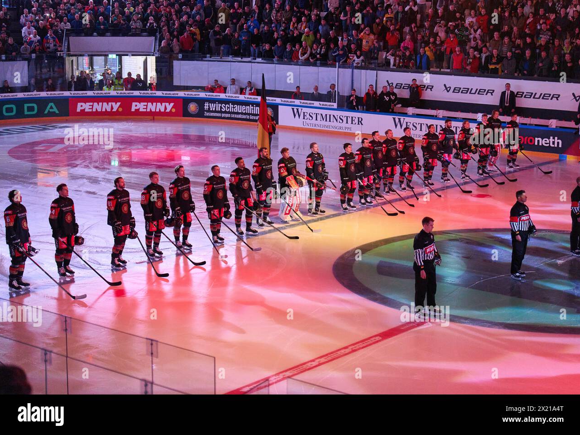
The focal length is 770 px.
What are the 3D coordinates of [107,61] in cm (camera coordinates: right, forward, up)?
(-828, 3469, 706)

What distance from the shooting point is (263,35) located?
34282mm

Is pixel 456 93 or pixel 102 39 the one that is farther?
pixel 102 39

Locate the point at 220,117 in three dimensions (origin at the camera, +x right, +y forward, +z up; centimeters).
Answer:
(-306, 3388, 442)

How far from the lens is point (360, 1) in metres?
32.2

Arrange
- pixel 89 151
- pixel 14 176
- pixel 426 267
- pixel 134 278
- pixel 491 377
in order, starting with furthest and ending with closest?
pixel 89 151 → pixel 14 176 → pixel 134 278 → pixel 426 267 → pixel 491 377

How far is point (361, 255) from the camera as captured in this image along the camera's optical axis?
592 inches

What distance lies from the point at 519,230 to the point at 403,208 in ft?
19.8

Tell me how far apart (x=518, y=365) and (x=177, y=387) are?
5170 mm

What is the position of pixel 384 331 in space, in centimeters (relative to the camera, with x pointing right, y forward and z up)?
(139, 1124, -167)

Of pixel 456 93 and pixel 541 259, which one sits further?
pixel 456 93

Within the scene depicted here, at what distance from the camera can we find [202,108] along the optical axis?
34.2 metres

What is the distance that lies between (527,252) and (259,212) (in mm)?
5666

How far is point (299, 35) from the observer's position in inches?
1304

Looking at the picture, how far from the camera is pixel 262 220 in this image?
17.3 meters

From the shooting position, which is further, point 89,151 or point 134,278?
point 89,151

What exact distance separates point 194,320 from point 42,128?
2205cm

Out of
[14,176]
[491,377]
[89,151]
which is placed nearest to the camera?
[491,377]

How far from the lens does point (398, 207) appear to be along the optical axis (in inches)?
748

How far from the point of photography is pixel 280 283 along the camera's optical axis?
43.7ft

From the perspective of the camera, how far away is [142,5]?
37.7m

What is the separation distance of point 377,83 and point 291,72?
3986 mm
